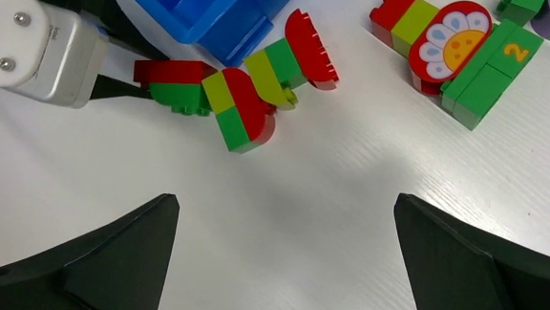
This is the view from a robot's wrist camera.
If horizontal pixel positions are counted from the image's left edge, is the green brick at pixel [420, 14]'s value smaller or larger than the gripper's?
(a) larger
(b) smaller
a
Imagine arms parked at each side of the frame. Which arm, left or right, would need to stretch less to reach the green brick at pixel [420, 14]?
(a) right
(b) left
a
